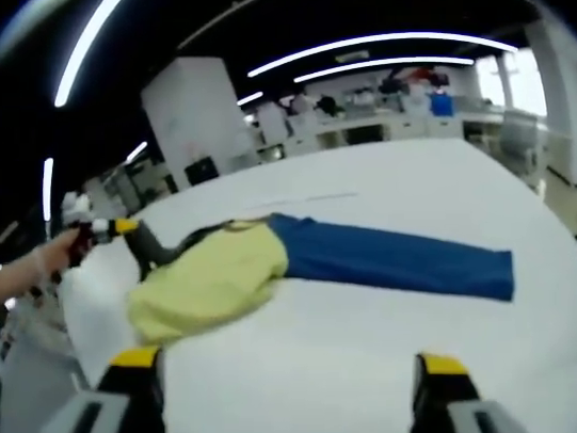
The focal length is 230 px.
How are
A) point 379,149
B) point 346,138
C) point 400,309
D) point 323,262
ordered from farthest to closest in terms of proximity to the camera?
point 346,138 → point 379,149 → point 323,262 → point 400,309

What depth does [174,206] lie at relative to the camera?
44.81 inches

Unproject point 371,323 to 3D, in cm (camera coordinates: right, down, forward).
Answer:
(8.3, 10.3, 19.1)

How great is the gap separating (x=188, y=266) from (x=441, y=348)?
1.418 ft

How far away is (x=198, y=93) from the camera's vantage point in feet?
8.704

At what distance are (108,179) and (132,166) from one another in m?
0.783

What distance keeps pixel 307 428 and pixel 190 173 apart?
10.133 feet

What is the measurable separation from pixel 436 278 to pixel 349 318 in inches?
4.44

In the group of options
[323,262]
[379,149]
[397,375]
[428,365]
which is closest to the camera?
[428,365]

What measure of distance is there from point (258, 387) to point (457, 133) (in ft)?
8.338

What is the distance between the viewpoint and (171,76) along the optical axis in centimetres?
242.0

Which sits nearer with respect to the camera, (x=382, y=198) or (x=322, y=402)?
(x=322, y=402)

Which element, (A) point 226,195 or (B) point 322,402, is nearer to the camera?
(B) point 322,402

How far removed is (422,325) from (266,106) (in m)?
2.722

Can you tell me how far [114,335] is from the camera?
0.277m

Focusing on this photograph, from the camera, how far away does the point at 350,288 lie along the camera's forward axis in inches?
9.65

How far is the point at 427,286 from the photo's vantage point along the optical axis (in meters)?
0.204

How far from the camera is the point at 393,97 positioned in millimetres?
4991

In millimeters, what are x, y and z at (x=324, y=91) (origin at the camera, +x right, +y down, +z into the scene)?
(1038, -3678, 5717)

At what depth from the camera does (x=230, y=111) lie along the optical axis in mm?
3234

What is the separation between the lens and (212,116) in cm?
289.5

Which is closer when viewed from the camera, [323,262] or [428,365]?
[428,365]

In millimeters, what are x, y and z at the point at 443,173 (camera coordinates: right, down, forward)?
(391, -125, 466)
